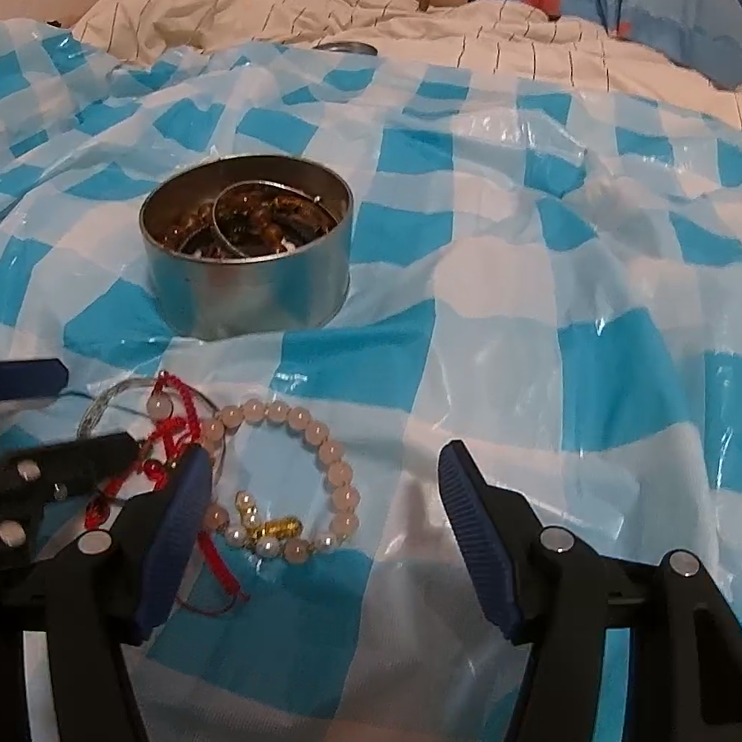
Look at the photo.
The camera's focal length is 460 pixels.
<question>narrower than 15 centimeters, the metal bowl near x=210, y=299? Reply YES or NO.</question>
<answer>YES.</answer>
<question>In this picture, how far from the camera is the blue-checked sheet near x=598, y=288? Reply in plain English.</question>
<answer>Depth: 17.3 centimeters.</answer>
